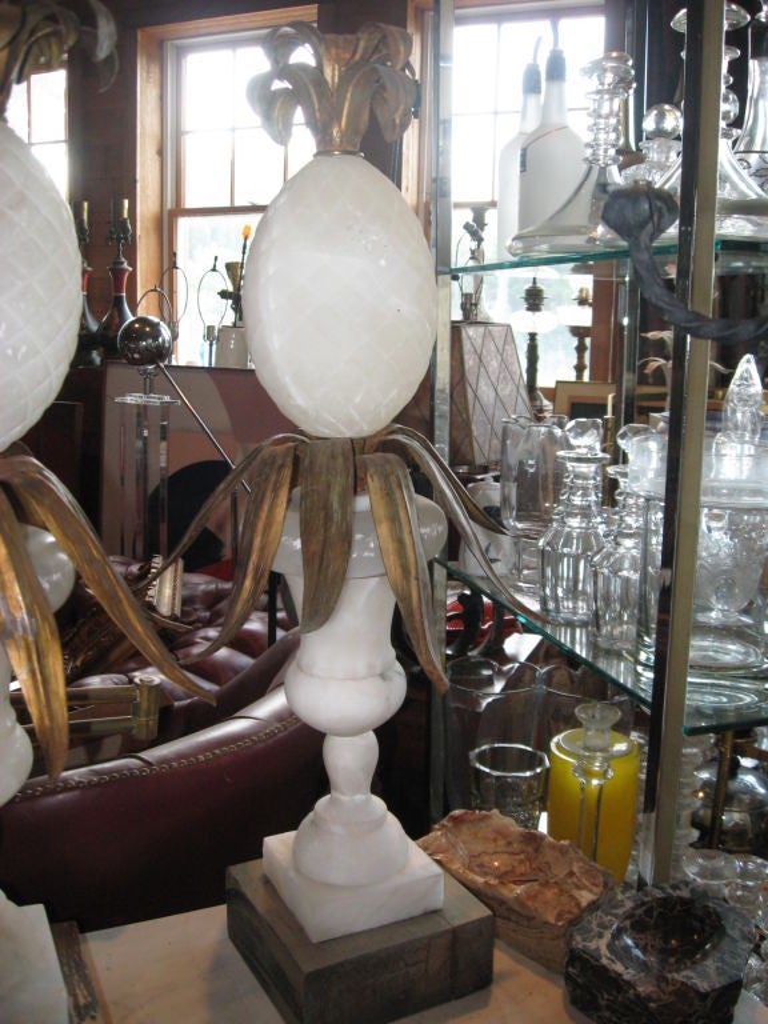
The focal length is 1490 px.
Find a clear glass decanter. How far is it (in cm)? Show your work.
Pixel: (619, 559)
Opposite edges: (611, 650), (632, 423)
Size in the image = √((632 - 611)² + (650 - 423)²) = 228 px
Physical size ≈ 25.4 cm
Depth = focal length · physical size / size in the image = 1490 · 25.4 / 228 = 166.0 cm
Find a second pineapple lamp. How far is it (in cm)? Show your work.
Pixel: (343, 399)
Opposite edges: (336, 39), (350, 932)
Size in the image = √((350 - 336)² + (932 - 39)²) = 893 px
Physical size ≈ 79.0 cm
Depth = focal length · physical size / size in the image = 1490 · 79.0 / 893 = 131.8 cm
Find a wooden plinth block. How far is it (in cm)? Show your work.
Pixel: (358, 956)
Opposite edges: (235, 946), (491, 967)
Size in the image = √((491 - 235)² + (967 - 946)²) = 257 px
Physical size ≈ 24.7 cm
Depth = focal length · physical size / size in the image = 1490 · 24.7 / 257 = 143.2 cm
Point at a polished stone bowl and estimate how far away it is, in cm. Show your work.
Pixel: (659, 958)
Opposite edges: (566, 972), (752, 944)
Size in the image = √((752 - 566)² + (972 - 944)²) = 188 px
Physical size ≈ 17.7 cm
Depth = focal length · physical size / size in the image = 1490 · 17.7 / 188 = 140.3 cm
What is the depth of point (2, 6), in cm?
114.9
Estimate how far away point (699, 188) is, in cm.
131.5
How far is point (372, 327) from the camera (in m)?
1.287
